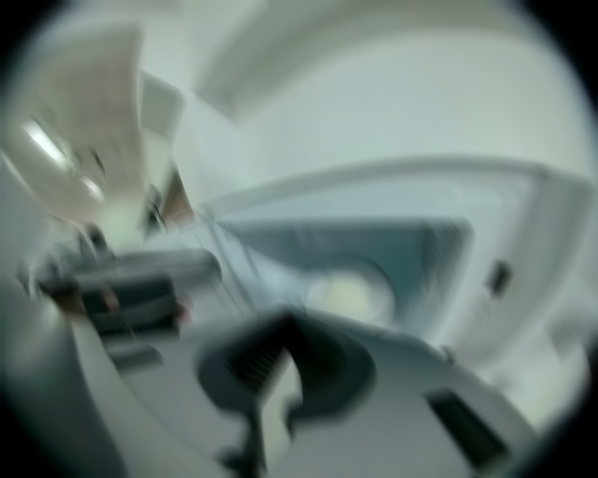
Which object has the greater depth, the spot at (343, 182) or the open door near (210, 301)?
The open door near (210, 301)
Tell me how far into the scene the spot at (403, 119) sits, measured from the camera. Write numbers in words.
Twenty-three centimetres
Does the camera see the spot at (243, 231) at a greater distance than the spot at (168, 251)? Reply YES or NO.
YES
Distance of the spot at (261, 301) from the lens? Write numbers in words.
Twenty-nine centimetres
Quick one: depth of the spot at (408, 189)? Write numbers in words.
Six centimetres
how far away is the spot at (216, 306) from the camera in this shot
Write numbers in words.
Twenty-three centimetres
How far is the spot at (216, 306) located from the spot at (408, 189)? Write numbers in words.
Thirty centimetres
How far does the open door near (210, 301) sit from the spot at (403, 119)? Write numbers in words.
Fifty-five centimetres
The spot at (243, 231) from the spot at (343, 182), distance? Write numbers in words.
Twenty-two centimetres
